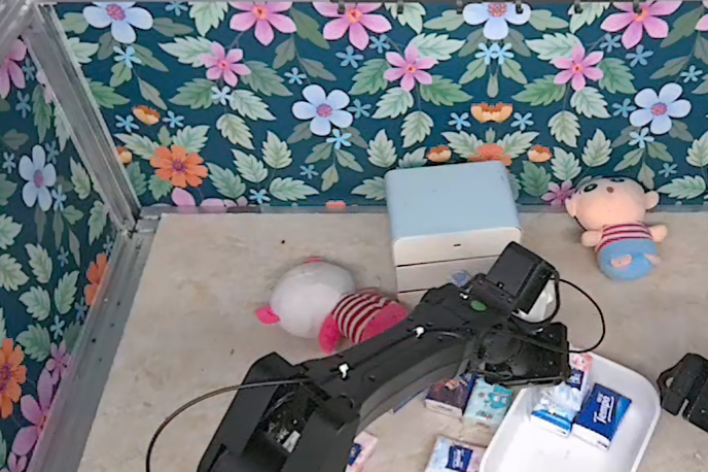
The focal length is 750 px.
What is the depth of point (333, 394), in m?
0.559
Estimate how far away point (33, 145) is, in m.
1.022
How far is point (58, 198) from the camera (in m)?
1.082
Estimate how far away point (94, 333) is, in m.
1.140
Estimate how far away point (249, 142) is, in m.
1.162
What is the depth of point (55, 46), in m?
1.010
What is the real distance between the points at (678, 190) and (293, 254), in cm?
63.4
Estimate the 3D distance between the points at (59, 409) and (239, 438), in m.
0.637
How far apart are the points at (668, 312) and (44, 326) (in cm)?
89.2
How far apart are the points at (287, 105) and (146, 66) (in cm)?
19.8
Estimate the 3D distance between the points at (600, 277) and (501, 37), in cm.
37.5
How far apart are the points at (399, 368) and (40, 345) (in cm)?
67.3
